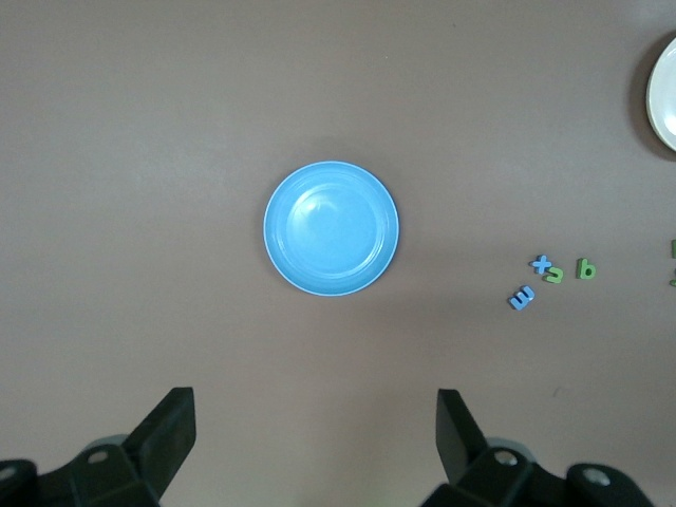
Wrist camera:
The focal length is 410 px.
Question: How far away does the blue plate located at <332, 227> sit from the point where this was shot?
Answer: 62.4 cm.

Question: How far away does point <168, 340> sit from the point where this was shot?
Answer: 64.2 cm.

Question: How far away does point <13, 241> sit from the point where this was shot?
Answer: 61.3 cm.

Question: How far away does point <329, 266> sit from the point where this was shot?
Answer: 63.1 cm.

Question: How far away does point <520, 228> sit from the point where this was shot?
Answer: 64.0 cm.

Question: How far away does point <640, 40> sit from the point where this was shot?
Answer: 61.1 cm.

